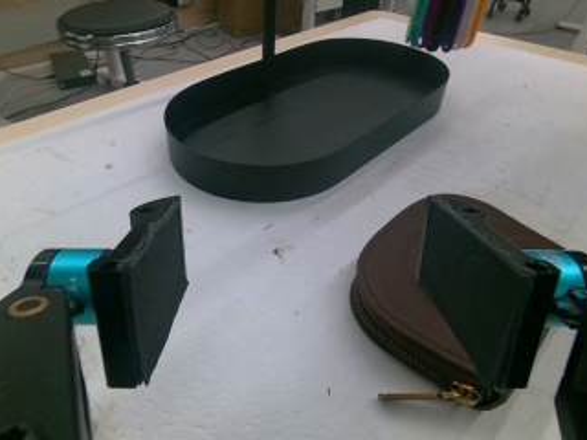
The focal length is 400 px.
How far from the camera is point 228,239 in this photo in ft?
0.801

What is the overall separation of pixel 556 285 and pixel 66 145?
0.347 m

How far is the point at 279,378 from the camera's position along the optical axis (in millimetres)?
179

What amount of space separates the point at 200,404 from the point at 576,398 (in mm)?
139

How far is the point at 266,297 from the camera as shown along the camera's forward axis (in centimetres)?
21.2

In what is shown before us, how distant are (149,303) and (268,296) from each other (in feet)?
0.448

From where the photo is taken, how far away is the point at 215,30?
2579 millimetres

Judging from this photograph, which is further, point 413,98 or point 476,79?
point 476,79

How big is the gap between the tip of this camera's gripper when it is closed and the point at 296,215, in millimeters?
152

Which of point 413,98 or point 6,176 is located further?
point 413,98

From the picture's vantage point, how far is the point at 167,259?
91mm

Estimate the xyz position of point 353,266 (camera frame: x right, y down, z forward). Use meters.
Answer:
(0.034, 0.027, 0.232)

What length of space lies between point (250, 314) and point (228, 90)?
23.8 centimetres

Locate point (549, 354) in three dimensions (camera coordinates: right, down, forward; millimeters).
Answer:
(121, 64, 196)

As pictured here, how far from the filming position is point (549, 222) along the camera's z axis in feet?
0.887

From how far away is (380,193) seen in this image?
11.27 inches

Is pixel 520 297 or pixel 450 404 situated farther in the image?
pixel 450 404

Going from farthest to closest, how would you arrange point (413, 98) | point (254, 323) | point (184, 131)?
point (413, 98), point (184, 131), point (254, 323)

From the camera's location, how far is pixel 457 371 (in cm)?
16.5

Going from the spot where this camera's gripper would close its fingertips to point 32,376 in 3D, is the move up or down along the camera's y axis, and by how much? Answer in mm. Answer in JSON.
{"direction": "down", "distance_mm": 19}

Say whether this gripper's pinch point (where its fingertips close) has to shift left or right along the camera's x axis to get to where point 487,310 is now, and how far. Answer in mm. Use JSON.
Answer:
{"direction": "right", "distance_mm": 37}

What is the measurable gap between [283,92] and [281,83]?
0.014 meters

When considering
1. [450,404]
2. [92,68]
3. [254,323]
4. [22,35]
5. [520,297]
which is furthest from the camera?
[92,68]

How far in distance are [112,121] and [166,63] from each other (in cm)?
199.9

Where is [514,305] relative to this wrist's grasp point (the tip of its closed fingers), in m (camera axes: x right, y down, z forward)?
(0.038, 0.014, -0.036)

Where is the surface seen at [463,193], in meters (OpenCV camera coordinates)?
(0.120, -0.019, 0.290)

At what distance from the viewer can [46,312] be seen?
0.206 ft
